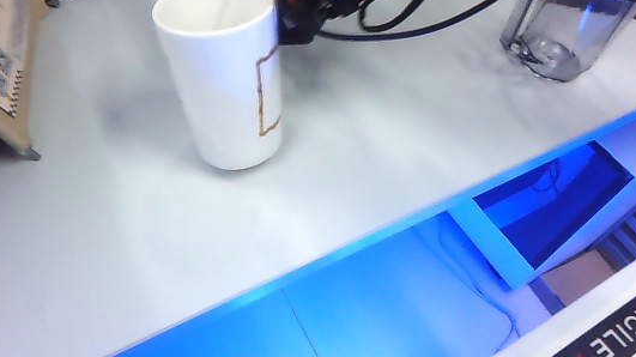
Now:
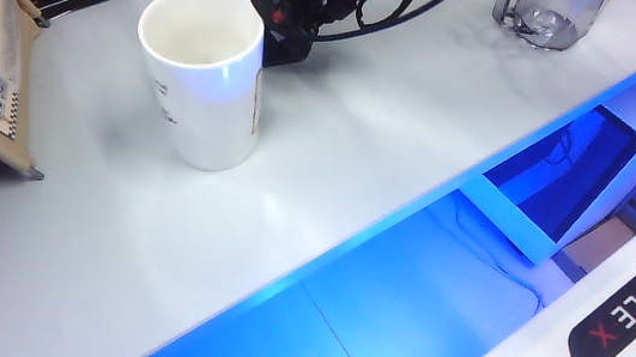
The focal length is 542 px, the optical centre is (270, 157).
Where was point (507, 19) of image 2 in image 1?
[514, 46]
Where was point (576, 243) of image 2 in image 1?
[554, 272]
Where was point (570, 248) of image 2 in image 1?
[548, 276]
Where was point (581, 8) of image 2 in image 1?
[588, 43]
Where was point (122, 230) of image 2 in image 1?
[116, 219]
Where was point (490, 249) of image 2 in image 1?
[470, 271]
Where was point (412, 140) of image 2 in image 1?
[412, 156]
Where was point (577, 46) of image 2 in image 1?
[580, 79]
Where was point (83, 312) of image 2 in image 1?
[70, 297]
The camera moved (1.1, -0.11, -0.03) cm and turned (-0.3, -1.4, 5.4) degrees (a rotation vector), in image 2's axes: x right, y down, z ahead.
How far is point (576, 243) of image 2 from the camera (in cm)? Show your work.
In image 1: (554, 272)
Lens distortion: small
Without the rotation = (554, 272) rotated by (0.3, 1.4, -5.4) degrees = (580, 242)
Shift in x = 580 − 576 = 4 px, too small to triangulate
Depth ≈ 121.6 cm
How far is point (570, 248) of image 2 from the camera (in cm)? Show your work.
In image 1: (548, 276)
Lens distortion: small
Without the rotation = (548, 276) rotated by (0.3, 1.4, -5.4) degrees = (575, 247)
Shift in x = 575 − 570 = 5 px, too small to triangulate
Depth ≈ 121.1 cm
